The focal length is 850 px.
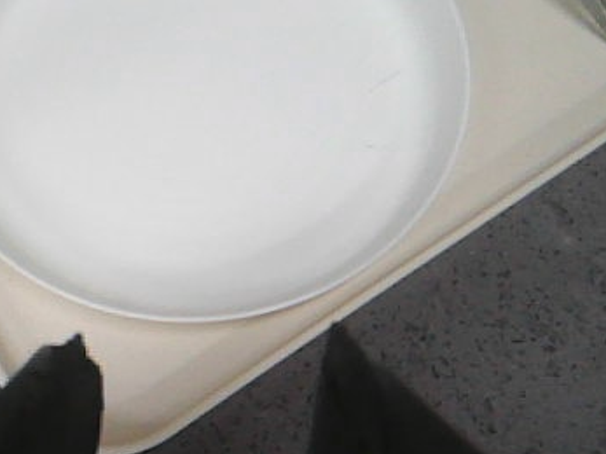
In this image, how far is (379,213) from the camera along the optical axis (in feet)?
0.930

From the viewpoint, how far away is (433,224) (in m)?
0.288

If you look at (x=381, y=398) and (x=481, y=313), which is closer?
(x=381, y=398)

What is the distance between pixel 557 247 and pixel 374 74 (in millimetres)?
85

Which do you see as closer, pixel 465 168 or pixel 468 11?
pixel 465 168

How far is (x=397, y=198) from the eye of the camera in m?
0.286

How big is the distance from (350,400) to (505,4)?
0.250 m

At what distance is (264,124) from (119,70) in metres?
0.057

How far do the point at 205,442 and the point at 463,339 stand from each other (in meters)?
0.086

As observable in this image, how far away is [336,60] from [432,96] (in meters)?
0.037

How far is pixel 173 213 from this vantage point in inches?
11.11

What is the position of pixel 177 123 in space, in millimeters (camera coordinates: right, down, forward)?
(-44, -36, 296)

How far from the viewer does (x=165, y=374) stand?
26.2cm

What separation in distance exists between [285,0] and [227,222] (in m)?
0.092

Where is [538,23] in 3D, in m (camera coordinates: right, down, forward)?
(0.084, -0.073, 0.321)

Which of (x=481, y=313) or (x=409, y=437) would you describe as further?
(x=481, y=313)

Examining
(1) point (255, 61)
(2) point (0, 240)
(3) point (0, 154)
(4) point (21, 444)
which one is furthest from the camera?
(1) point (255, 61)

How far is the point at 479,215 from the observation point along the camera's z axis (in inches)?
11.24

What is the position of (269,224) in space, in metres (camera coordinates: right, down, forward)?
(-0.011, -0.001, 0.283)

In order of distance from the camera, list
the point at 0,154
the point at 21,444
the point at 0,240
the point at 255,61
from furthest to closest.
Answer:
the point at 255,61
the point at 0,154
the point at 0,240
the point at 21,444

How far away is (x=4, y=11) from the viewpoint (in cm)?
30.6

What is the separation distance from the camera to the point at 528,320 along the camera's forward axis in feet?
0.912

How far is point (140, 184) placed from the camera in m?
0.286
